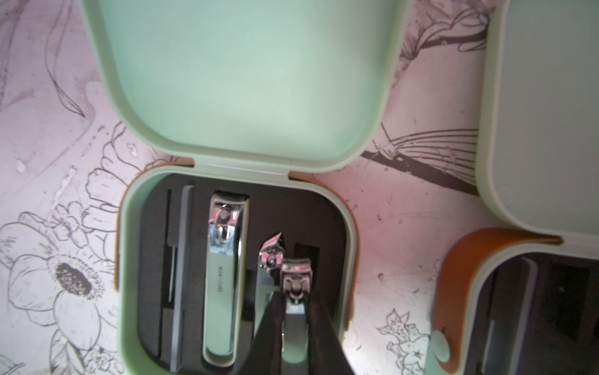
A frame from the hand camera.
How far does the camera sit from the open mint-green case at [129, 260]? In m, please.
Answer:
0.101
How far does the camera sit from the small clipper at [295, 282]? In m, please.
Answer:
0.087
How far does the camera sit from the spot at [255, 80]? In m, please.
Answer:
0.079
